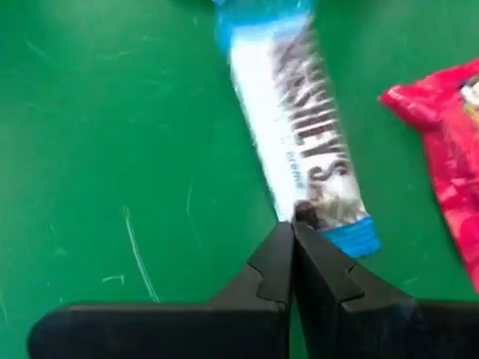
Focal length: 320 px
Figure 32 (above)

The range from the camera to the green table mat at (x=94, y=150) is 116 mm.
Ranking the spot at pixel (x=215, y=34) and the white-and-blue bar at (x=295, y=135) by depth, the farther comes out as the spot at pixel (x=215, y=34).
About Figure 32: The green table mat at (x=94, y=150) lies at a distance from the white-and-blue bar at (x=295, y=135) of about 69 mm.
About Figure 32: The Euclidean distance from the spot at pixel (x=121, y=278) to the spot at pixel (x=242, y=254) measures 38 mm.
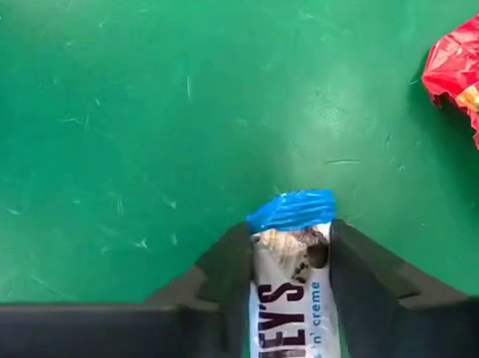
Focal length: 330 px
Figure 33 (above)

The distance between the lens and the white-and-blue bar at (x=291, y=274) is 89 mm.
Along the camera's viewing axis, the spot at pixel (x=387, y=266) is 70 mm out.
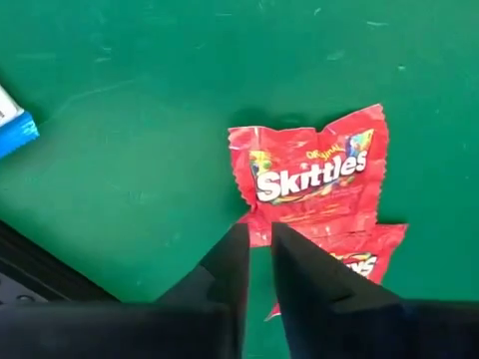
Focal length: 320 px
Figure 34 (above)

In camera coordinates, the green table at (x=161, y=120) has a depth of 150 mm.
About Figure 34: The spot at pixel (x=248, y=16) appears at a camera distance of 132 mm.
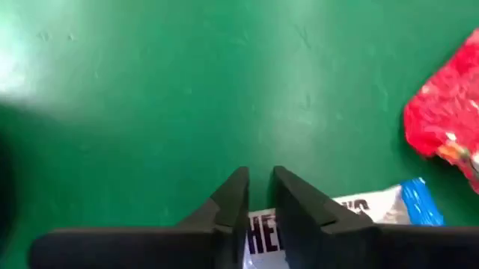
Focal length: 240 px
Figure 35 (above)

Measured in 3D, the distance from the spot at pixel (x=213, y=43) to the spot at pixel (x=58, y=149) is 97 mm.
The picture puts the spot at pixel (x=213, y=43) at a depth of 130 mm.
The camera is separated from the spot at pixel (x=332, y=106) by 118 mm.
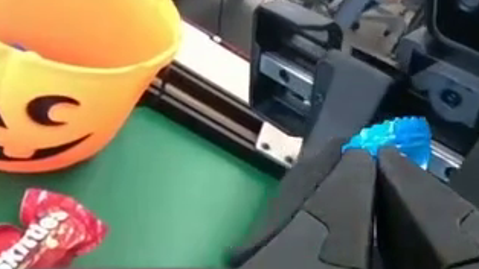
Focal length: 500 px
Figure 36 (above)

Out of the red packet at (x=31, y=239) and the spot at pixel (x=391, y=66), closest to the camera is the spot at pixel (x=391, y=66).
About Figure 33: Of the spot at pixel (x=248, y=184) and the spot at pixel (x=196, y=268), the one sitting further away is the spot at pixel (x=248, y=184).
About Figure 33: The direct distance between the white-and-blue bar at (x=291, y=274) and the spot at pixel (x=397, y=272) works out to 29 mm.
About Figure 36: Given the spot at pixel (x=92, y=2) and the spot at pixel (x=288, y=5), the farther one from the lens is the spot at pixel (x=92, y=2).
